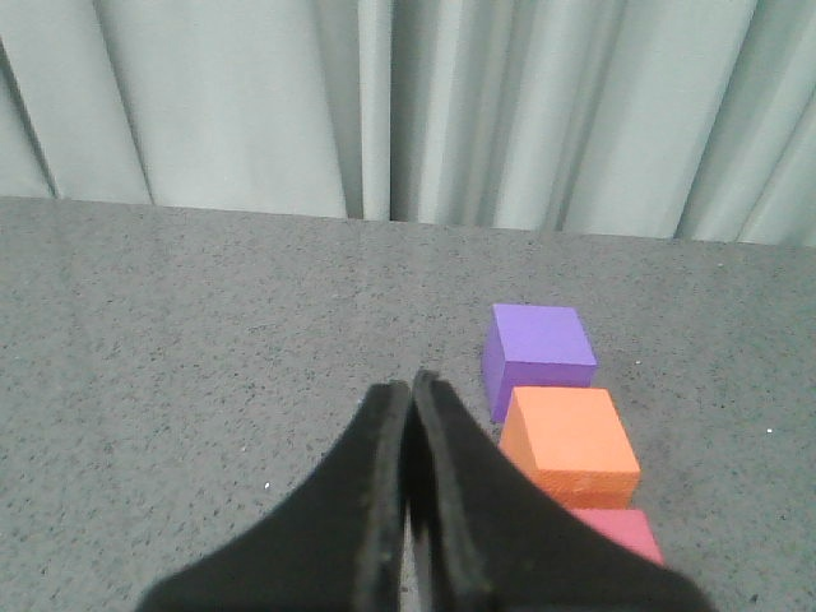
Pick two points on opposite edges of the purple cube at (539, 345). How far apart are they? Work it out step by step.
Real size ≈ 7.6 cm
Endpoints: (484, 369), (581, 328)
Size in pixels = √((581 − 484)² + (369 − 328)²) = 105 px
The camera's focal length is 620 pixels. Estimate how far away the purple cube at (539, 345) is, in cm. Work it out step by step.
Depth = focal length × real size / size in pixels = 620 × 7.6 / 105 = 44.9 cm
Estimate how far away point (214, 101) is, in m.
0.585
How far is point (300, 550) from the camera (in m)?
0.063
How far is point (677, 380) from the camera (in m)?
0.491
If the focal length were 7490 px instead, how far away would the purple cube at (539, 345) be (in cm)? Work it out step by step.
Depth = focal length × real size / size in pixels = 7490 × 7.6 / 105 = 542.1 cm
